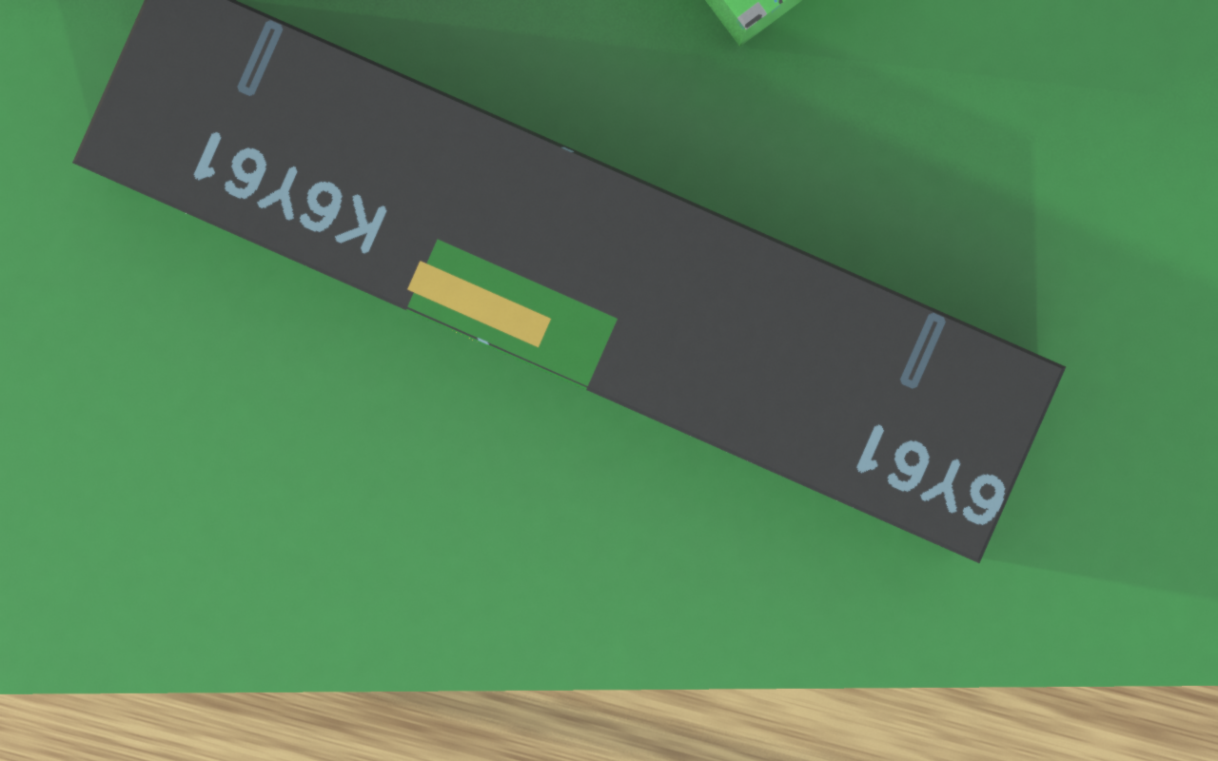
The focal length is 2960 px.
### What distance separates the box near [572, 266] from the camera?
That's 0.605 meters.

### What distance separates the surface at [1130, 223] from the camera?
That's 0.646 meters.

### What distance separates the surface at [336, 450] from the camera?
That's 0.645 meters.

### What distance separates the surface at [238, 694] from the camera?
That's 0.891 meters.

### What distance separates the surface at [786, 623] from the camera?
That's 0.645 meters.

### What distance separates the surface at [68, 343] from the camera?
That's 0.646 meters.

